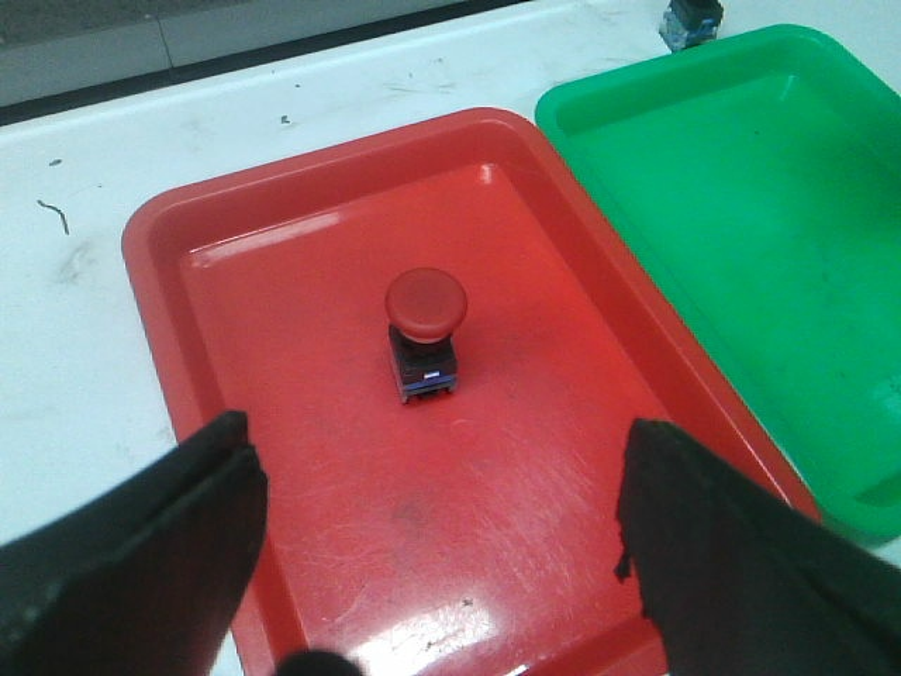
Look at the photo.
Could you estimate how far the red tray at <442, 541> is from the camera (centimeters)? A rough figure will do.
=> 33 centimeters
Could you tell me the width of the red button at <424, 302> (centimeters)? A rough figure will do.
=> 4 centimeters
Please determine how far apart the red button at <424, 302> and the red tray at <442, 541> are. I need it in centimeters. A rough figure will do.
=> 12 centimeters
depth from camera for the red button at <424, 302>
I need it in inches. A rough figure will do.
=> 12 inches
